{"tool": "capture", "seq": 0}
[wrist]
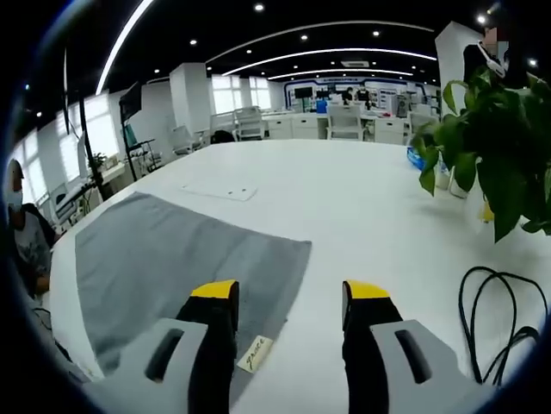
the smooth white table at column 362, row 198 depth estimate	34.6 centimetres
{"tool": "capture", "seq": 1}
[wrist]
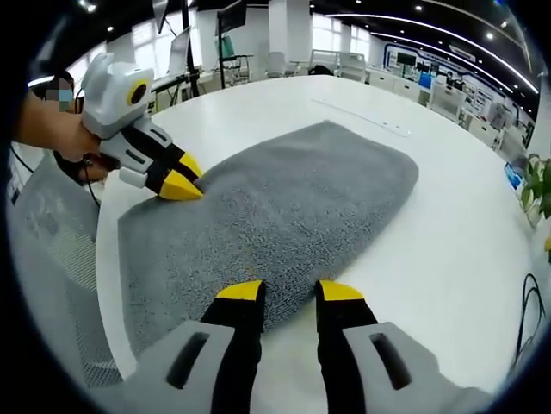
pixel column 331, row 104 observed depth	44.8 centimetres
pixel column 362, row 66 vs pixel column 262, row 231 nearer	Pixel column 262, row 231
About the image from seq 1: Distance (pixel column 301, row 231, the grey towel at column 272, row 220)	2.7 centimetres
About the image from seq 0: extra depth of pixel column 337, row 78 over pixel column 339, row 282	488.9 centimetres
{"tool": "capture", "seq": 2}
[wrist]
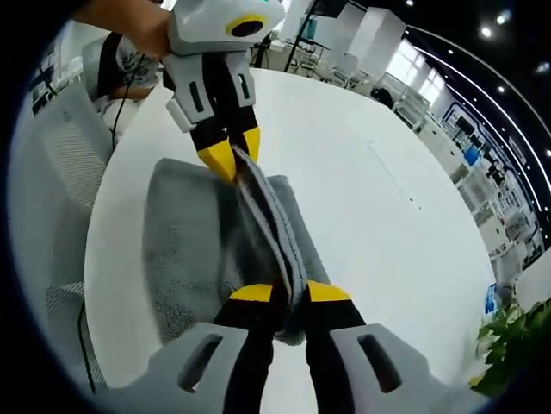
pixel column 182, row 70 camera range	9.2 centimetres
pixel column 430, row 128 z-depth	179.9 centimetres
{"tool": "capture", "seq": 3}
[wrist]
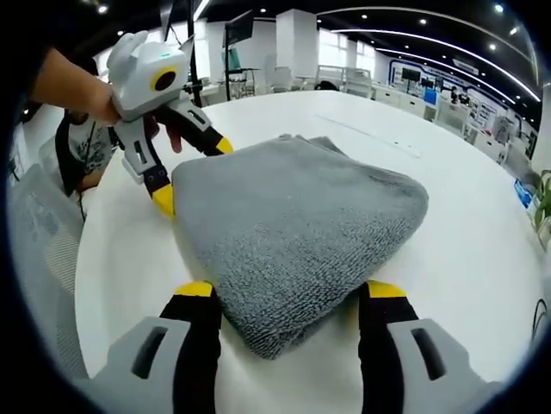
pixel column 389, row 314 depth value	6.1 centimetres
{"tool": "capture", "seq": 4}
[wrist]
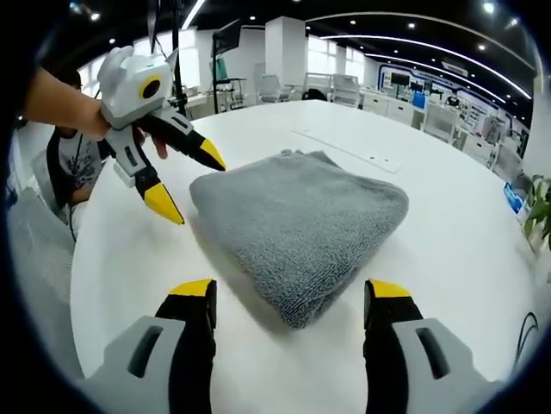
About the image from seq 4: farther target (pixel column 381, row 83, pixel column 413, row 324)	Pixel column 381, row 83
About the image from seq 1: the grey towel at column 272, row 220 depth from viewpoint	15.5 centimetres
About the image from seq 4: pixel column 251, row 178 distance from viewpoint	20.5 centimetres
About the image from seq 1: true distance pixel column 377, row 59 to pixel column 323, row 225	685.9 centimetres
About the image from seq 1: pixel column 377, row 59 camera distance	402.7 centimetres
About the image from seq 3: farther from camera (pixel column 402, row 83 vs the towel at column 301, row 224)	Pixel column 402, row 83
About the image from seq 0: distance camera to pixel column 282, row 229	29.0 centimetres
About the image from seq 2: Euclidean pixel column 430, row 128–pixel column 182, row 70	290.4 centimetres
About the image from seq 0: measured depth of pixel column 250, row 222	31.8 centimetres
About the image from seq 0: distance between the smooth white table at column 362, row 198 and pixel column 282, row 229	17.7 centimetres
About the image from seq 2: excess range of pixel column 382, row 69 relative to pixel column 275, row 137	261.7 centimetres
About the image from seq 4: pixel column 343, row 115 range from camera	69.8 centimetres
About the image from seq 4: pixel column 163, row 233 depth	19.5 centimetres
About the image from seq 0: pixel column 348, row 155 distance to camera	60.1 centimetres
